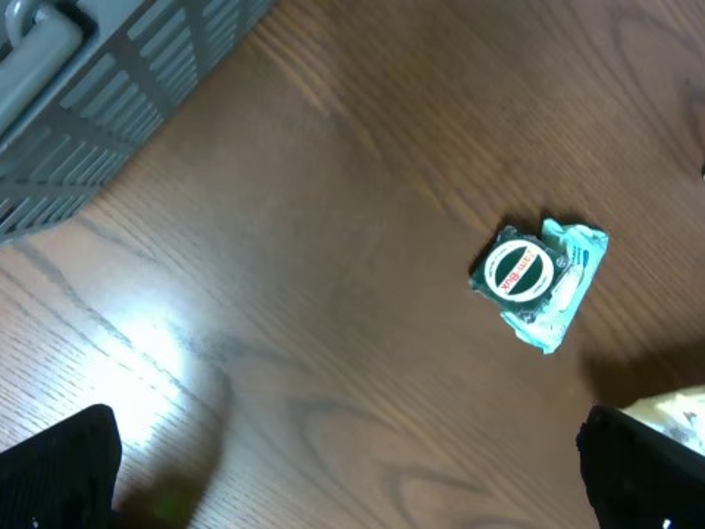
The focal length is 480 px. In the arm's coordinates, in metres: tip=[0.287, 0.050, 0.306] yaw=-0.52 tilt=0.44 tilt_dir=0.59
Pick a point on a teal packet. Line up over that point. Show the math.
Teal packet: pixel (533, 274)
Where the gripper would land: (266, 280)
Offset right in the picture ≈ 0.225 m
Offset up in the picture ≈ 0.007 m
Picture right, in the arm's axes = (cos(yaw), sin(yaw)) = (cos(-0.52), sin(-0.52)) = (0.868, -0.497)
Picture up, in the arm's axes = (-sin(yaw), cos(yaw)) = (0.497, 0.868)
Move = offset right × picture right + offset up × picture up = 0.225 × (0.868, -0.497) + 0.007 × (0.497, 0.868) = (0.199, -0.106) m
Target = tip + move = (0.287, 0.050) + (0.199, -0.106) = (0.486, -0.056) m
Distance to move = √(0.199² + (-0.106)²) = 0.225 m
Lined up before moving (within 0.02 m)? 0.225 ≥ 0.02, so no
